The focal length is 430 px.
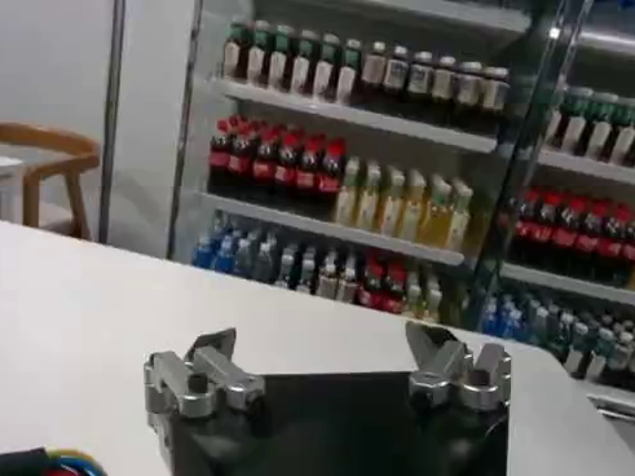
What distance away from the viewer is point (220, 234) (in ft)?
5.05

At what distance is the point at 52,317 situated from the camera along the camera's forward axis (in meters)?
0.47

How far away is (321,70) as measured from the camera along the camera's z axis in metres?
1.29

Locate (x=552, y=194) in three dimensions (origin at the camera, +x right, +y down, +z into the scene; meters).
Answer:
(0.745, -0.137, 1.357)

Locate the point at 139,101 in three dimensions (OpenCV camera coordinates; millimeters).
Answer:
(-809, -617, 1936)

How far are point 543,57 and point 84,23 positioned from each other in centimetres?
185.3

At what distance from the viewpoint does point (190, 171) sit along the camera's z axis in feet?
4.50

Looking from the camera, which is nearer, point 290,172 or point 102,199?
point 290,172

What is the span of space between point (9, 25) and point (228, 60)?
4.451 feet

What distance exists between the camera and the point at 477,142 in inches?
50.53

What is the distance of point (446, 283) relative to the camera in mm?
1466

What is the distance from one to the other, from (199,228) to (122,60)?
0.91 meters

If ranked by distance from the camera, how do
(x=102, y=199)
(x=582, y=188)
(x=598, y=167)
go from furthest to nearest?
(x=102, y=199) → (x=582, y=188) → (x=598, y=167)

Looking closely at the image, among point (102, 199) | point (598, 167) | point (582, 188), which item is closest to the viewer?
point (598, 167)

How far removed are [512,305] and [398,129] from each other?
70.4 centimetres

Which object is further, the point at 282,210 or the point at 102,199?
the point at 102,199

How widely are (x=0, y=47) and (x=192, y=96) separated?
1.41m

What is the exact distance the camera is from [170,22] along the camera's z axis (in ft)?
6.00

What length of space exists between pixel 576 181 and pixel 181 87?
164.0 cm

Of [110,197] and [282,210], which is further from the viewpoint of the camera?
[110,197]

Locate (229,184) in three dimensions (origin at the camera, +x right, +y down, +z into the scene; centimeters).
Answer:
(-29.4, -17.8, 142.9)

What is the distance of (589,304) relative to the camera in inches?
60.79

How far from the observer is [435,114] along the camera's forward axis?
4.312 feet
